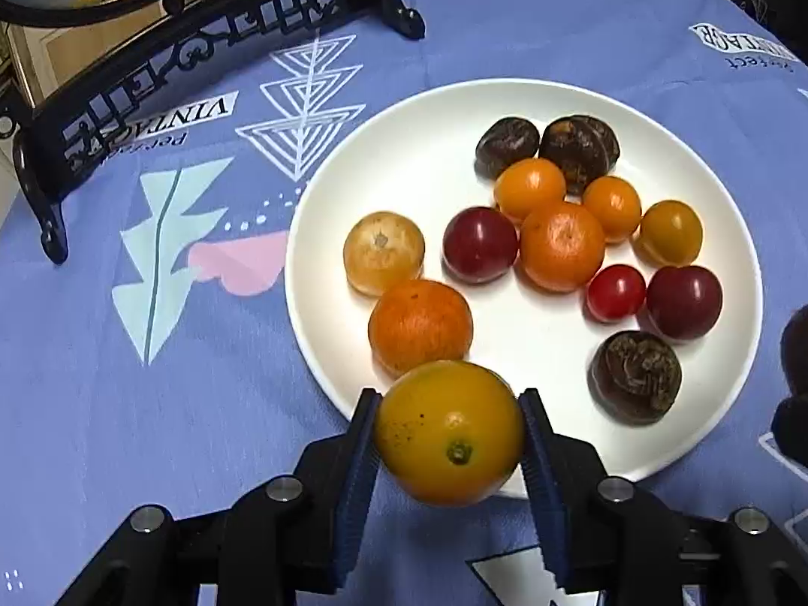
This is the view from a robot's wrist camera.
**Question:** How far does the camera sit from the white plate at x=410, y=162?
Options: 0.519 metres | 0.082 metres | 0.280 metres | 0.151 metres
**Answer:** 0.280 metres

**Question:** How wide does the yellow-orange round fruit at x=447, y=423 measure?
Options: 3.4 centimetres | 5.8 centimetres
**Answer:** 3.4 centimetres

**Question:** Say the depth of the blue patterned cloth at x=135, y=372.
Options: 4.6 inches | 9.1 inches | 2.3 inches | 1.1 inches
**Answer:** 9.1 inches

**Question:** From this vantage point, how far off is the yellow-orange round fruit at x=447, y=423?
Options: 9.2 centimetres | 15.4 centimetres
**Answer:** 9.2 centimetres

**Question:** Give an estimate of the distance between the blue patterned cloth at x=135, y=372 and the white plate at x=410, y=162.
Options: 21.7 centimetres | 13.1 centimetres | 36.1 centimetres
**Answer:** 21.7 centimetres

